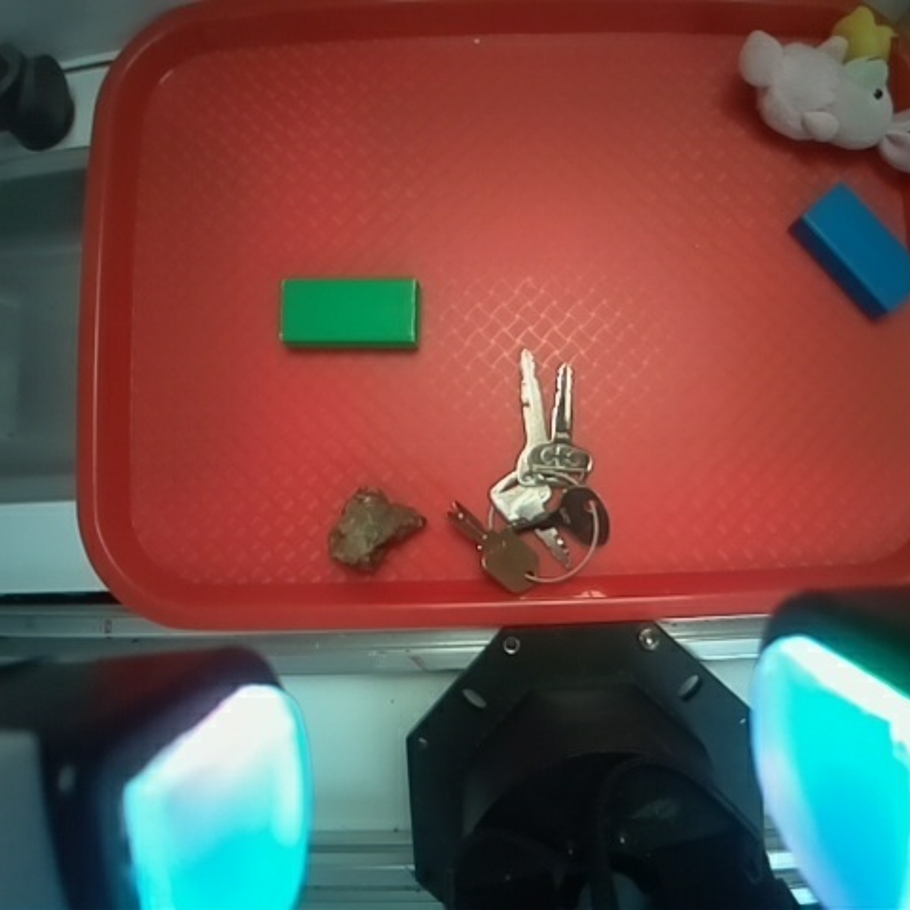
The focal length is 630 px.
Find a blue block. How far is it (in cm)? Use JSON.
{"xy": [861, 249], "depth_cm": 28.3}
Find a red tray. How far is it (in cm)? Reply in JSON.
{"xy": [526, 116], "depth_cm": 29.6}
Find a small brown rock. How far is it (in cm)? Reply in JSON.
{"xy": [374, 527], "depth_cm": 25.7}
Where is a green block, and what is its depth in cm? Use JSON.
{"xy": [347, 313], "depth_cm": 27.5}
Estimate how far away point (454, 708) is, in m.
0.268
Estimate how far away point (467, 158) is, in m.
0.294
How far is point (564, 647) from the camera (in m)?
0.270
